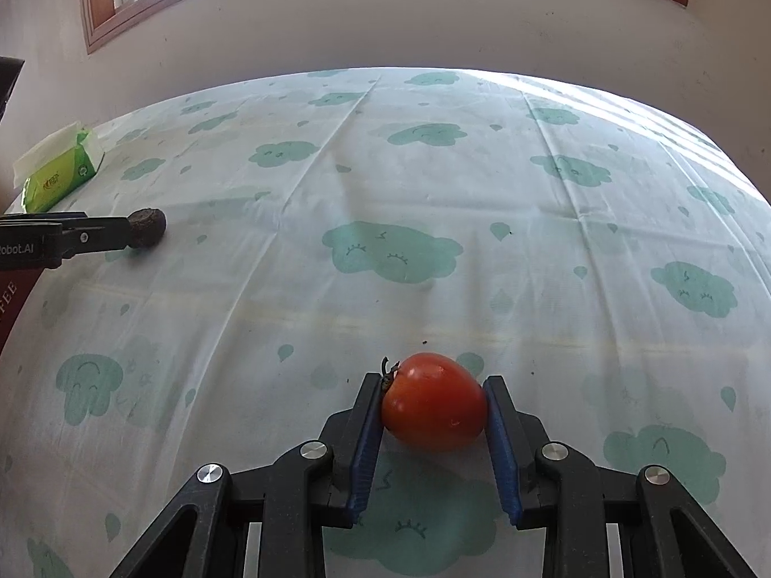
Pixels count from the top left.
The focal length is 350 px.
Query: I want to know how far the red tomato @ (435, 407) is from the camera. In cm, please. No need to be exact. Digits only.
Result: 10
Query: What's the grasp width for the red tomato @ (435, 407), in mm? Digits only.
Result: 32
